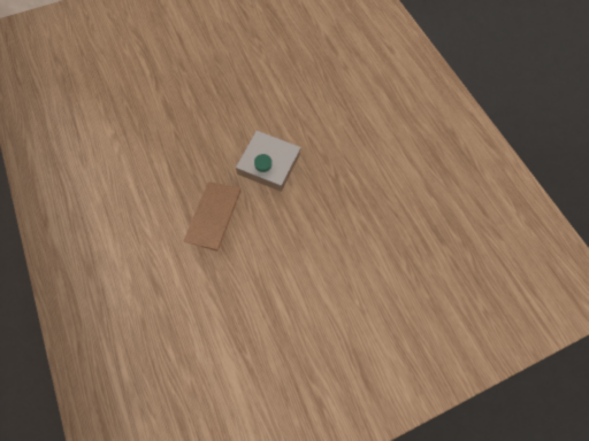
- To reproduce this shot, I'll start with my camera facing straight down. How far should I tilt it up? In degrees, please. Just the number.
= 23
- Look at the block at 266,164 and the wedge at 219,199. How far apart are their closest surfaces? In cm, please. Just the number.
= 3
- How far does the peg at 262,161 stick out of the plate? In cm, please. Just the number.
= 1
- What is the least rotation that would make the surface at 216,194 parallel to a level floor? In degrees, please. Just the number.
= 10
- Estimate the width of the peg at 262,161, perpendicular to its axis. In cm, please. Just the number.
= 4
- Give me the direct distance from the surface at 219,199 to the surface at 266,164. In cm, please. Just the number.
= 12
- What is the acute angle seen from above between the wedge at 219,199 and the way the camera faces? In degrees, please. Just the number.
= 14
